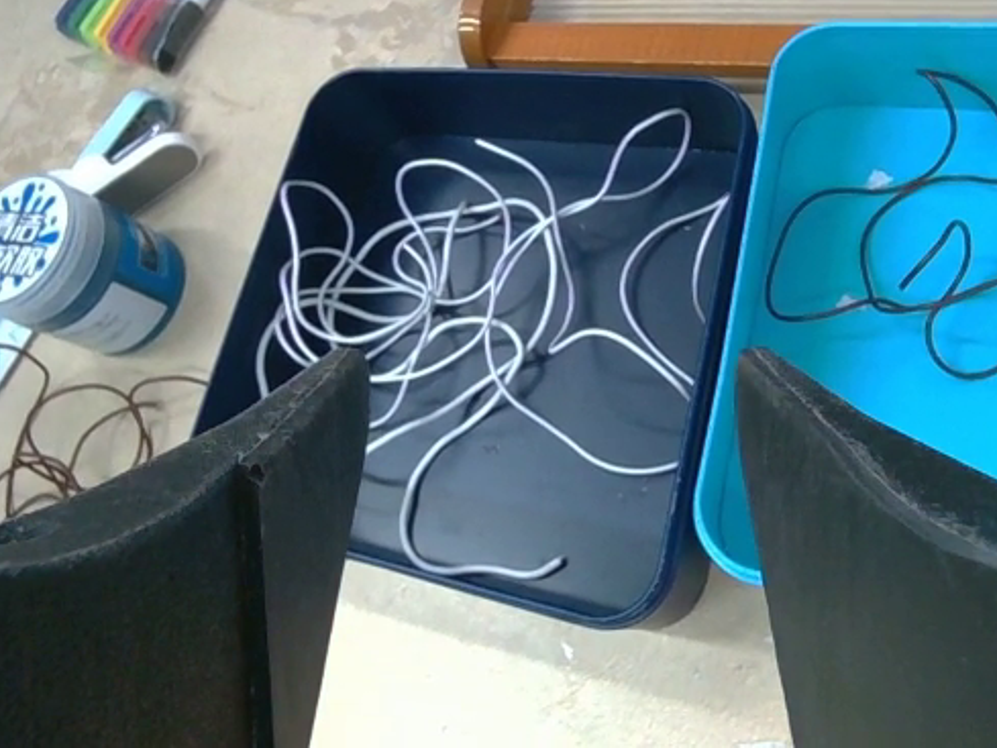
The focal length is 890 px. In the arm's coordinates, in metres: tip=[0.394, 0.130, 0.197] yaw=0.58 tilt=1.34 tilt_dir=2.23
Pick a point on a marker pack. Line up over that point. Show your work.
Marker pack: at (137, 9)
Going straight down, the gripper lands at: (696, 496)
Gap right in the image ≈ -0.304 m
Gap up in the image ≈ 0.294 m
Image right, in the arm's axes = (cos(yaw), sin(yaw)) = (cos(0.58), sin(0.58)) = (0.836, 0.548)
Image up, in the arm's axes = (-sin(yaw), cos(yaw)) = (-0.548, 0.836)
Move = gap right × image right + gap up × image up = -0.304 × (0.836, 0.548) + 0.294 × (-0.548, 0.836) = (-0.415, 0.079) m
Goal = tip + move = (0.394, 0.130) + (-0.415, 0.079) = (-0.021, 0.209) m
Distance to move = √((-0.415)² + 0.079²) = 0.422 m
Already lined up (within 0.02 m)? 0.422 ≥ 0.02, so no
